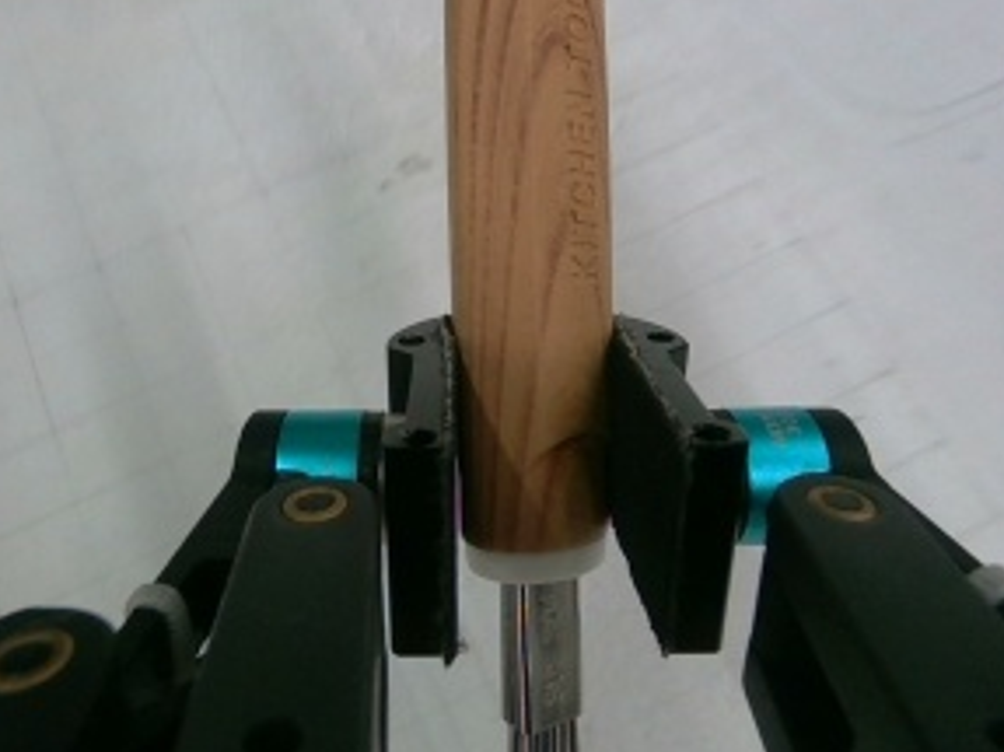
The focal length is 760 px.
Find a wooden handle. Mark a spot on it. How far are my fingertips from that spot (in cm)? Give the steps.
Where the fingertips would meet: pixel (510, 396), depth ≈ 11.2 cm
Wooden handle: pixel (526, 29), depth ≈ 8.8 cm
Ahead = object depth - fingertip depth = 8.8 - 11.2 = -2.4 cm
Right of the fingertips ≈ 0.0 cm
Down from the fingertips ≈ -4.4 cm
Total distance = √(ahead² + right² + down²) = √((-2.4)² + 0.0² + (-4.4)²) = 5.0 cm
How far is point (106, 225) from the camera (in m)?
0.205
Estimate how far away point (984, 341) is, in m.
0.181
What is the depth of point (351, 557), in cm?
6.4
